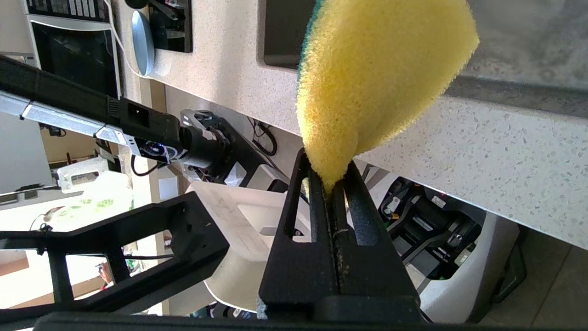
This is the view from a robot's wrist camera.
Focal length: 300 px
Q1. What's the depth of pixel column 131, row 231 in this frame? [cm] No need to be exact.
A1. 31

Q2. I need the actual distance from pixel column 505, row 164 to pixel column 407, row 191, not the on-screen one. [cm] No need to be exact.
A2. 84

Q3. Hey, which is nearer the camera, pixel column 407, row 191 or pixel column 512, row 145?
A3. pixel column 512, row 145

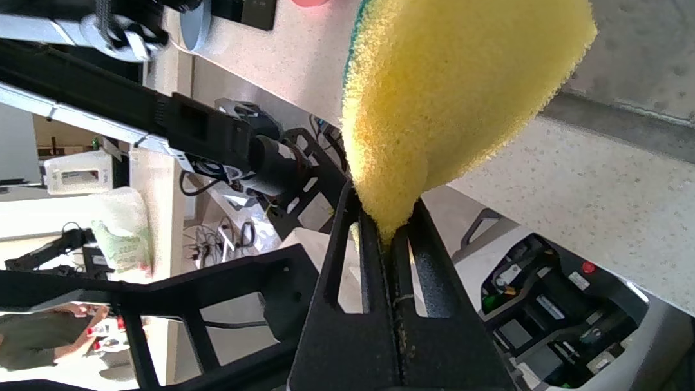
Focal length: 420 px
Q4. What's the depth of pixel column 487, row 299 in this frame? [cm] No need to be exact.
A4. 117

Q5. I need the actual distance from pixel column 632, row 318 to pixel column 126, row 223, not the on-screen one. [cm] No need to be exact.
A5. 163

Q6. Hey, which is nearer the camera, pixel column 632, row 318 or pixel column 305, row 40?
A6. pixel column 305, row 40

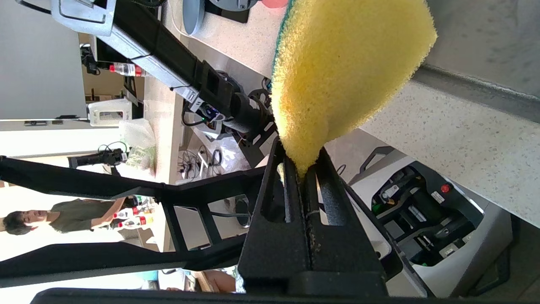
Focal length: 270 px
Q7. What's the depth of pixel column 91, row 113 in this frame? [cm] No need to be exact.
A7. 175

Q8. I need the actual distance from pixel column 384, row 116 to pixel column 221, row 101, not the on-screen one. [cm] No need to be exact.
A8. 32

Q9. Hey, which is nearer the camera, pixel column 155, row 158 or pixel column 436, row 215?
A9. pixel column 436, row 215

